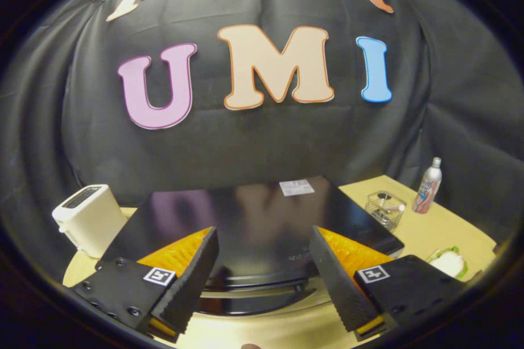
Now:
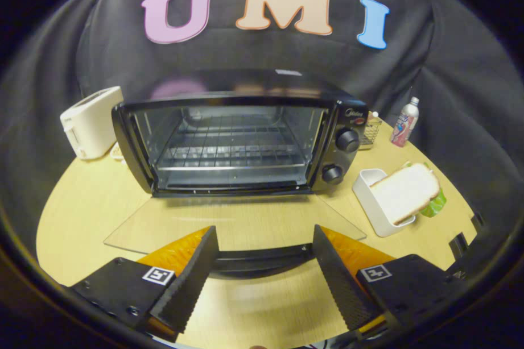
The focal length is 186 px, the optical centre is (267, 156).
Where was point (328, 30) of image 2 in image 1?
[330, 94]
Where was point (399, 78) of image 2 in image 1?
[408, 128]
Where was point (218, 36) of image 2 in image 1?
[207, 120]
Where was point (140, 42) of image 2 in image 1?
[125, 123]
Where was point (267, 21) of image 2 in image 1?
[260, 96]
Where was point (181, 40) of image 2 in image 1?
[168, 126]
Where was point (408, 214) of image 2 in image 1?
out of view
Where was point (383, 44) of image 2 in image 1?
[388, 94]
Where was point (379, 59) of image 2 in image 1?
[387, 114]
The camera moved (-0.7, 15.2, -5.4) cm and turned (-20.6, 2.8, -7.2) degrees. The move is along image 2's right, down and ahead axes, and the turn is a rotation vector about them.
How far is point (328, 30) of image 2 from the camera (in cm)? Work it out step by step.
Same point in image 1: (330, 94)
Lens distortion: too large to triangulate
Depth ≈ 52.4 cm
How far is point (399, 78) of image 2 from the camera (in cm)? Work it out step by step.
Same point in image 1: (408, 128)
Lens distortion: too large to triangulate
Depth ≈ 70.2 cm
